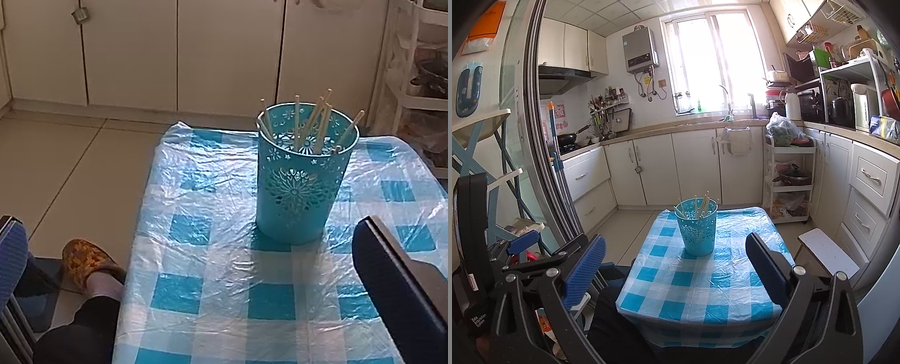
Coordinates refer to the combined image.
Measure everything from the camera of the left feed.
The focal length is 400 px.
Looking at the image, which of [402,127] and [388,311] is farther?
[402,127]

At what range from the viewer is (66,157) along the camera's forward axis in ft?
4.547

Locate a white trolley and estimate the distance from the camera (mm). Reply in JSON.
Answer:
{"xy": [429, 103], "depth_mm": 1159}

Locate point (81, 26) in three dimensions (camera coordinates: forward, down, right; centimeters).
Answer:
(133.8, -56.1, -52.2)

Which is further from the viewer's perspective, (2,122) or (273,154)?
(2,122)

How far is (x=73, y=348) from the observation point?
406 millimetres

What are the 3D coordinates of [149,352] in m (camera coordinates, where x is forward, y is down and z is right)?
(0.401, 0.184, -0.074)

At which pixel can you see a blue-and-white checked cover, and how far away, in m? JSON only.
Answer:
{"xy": [256, 309], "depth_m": 0.462}

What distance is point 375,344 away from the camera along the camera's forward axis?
1.376 ft

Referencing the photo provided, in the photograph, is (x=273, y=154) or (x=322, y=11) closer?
(x=273, y=154)

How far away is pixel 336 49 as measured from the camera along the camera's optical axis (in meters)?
1.332

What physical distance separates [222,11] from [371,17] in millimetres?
523

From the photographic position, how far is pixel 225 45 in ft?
4.465

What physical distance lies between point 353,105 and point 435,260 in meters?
1.041

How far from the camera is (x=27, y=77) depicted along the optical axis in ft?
4.872

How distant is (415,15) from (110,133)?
117.0 centimetres

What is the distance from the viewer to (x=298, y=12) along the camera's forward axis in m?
1.261

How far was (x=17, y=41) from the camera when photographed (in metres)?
1.381

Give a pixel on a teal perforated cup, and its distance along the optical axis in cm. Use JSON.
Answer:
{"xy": [299, 178], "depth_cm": 47.2}

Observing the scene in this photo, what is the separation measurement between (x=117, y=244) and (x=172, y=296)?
0.681 meters
